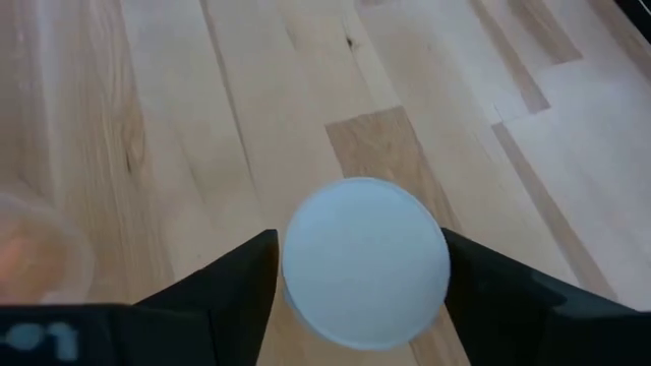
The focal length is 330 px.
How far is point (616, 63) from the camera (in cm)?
21.1
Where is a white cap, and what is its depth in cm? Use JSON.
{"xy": [367, 257], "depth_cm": 8.6}
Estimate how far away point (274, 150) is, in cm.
16.7
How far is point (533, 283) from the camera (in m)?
0.066
